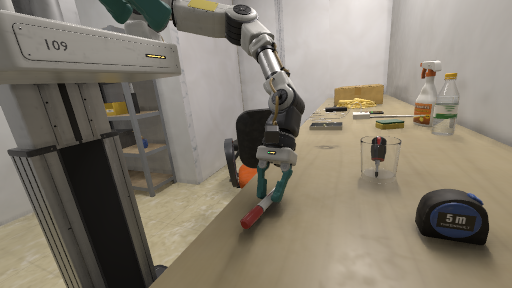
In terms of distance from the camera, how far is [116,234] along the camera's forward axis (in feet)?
2.247

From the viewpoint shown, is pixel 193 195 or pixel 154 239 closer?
pixel 154 239

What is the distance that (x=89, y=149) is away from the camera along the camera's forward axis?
1.989 feet

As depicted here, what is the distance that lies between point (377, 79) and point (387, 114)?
155.5cm

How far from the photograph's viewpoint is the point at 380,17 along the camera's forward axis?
2340mm

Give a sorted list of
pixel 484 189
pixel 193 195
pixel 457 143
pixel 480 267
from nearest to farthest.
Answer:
pixel 480 267
pixel 484 189
pixel 457 143
pixel 193 195

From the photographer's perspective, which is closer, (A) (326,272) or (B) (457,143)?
(A) (326,272)

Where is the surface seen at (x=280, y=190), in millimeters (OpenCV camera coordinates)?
(46, 88, 393)

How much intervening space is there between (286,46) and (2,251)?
3.360 m

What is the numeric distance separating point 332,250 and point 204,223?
4.986ft

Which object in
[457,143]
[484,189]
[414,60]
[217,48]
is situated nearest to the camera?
[484,189]

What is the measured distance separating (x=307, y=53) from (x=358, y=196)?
2688 millimetres

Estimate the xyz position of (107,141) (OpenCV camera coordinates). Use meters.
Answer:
(-0.466, -0.008, 0.652)

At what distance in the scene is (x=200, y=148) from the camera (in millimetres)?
2349

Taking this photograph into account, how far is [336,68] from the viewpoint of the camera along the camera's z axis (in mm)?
2650

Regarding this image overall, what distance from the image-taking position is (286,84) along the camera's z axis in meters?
0.435

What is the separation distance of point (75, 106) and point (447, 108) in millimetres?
1174

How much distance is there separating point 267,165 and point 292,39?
2.766 metres

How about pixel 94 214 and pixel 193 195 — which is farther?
pixel 193 195

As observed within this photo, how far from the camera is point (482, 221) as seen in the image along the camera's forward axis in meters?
0.271

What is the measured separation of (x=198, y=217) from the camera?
172.9 centimetres

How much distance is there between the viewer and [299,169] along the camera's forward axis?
58.1 cm

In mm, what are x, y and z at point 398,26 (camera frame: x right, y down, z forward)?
(1357, -1119, 1981)
